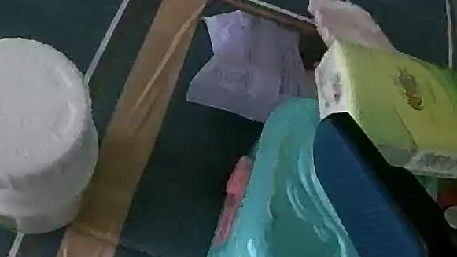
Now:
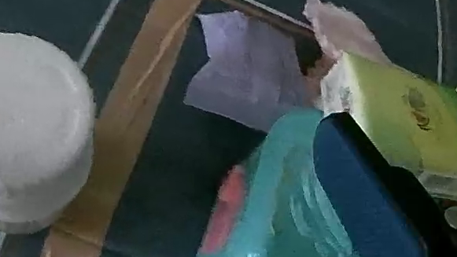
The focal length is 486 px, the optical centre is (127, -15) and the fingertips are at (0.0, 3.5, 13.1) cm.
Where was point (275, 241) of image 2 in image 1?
[273, 225]
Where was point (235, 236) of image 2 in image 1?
[237, 223]
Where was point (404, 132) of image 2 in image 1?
[394, 113]
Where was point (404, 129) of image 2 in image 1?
[394, 110]
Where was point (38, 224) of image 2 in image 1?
[51, 221]
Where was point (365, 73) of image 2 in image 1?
[354, 57]
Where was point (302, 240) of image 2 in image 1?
[300, 224]
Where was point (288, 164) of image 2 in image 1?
[284, 151]
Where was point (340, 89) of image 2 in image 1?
[330, 75]
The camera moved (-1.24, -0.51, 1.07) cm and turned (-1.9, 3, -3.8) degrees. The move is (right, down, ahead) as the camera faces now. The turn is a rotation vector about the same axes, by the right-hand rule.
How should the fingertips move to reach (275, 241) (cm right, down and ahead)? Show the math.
Same point in image 1: (273, 225)
Lens distortion: too large to triangulate
Estimated depth: about 13.9 cm
Right of the camera: about 4.9 cm
Down from the camera: about 8.5 cm
From the fingertips = (right, down, depth) - fingertips = (4.9, 8.5, 13.9) - (0.0, 3.5, 13.1) = (4.9, 5.0, 0.8) cm
Between the fingers? no
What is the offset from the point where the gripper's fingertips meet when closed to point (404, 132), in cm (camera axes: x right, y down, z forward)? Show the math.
Same point in image 1: (394, 113)
Lens distortion: too large to triangulate
Estimated depth: about 14.1 cm
Right of the camera: about 9.5 cm
Down from the camera: about 5.0 cm
From the fingertips = (right, down, depth) - fingertips = (9.5, 5.0, 14.1) - (0.0, 3.5, 13.1) = (9.5, 1.5, 1.0) cm
Between the fingers? no
